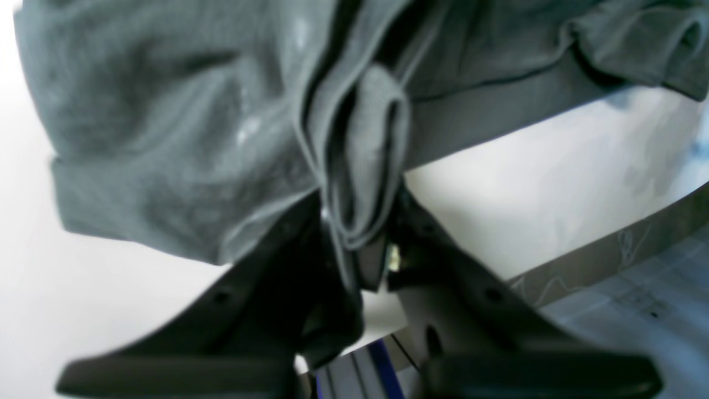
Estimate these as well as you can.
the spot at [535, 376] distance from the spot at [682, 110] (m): 0.286
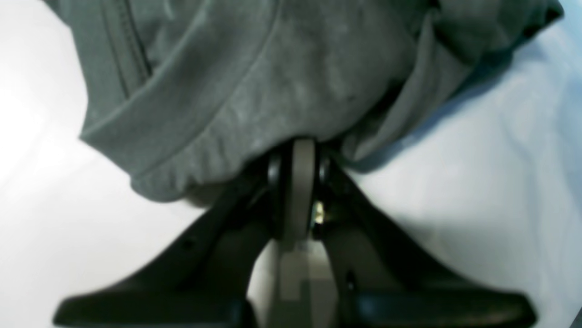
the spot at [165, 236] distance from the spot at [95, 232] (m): 0.037
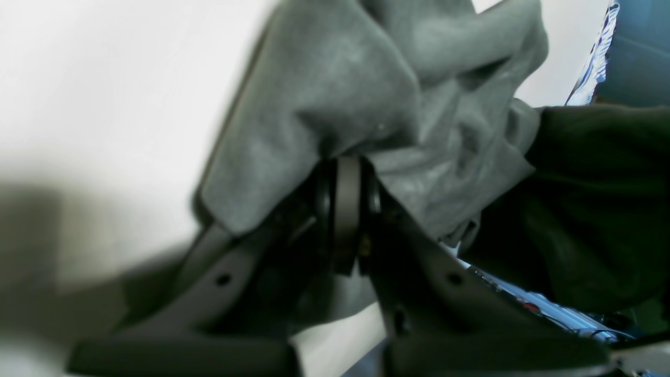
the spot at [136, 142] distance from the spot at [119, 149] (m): 0.005
